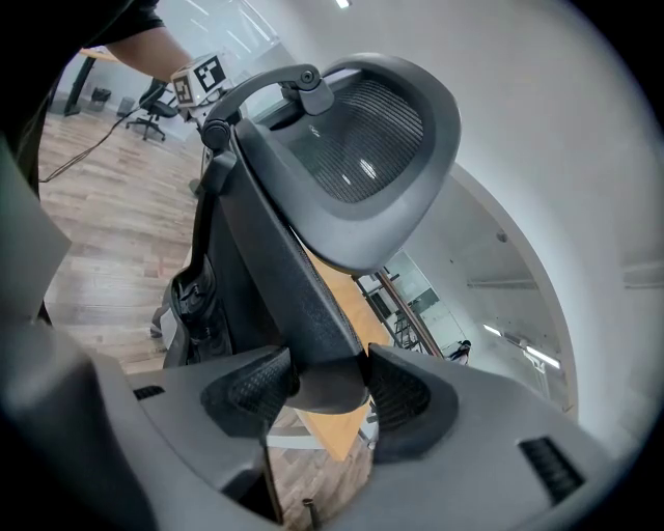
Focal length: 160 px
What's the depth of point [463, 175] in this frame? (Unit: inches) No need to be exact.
42
